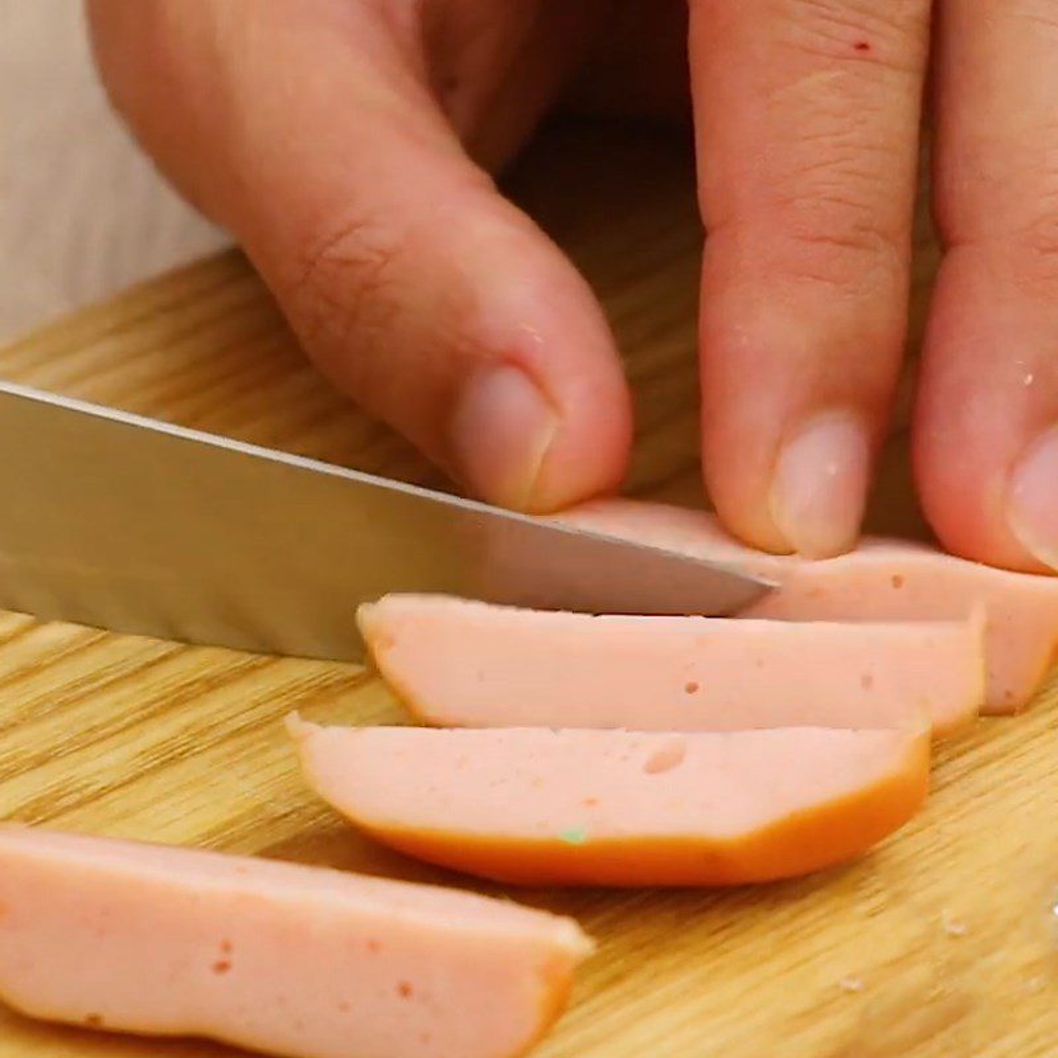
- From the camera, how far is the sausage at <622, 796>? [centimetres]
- About 20.8 centimetres
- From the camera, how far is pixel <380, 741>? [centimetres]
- About 21.6 centimetres
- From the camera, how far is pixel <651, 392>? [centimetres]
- About 27.2 centimetres
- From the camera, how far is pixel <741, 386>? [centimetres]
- About 23.2 centimetres
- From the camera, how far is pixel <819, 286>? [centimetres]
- About 23.4 centimetres
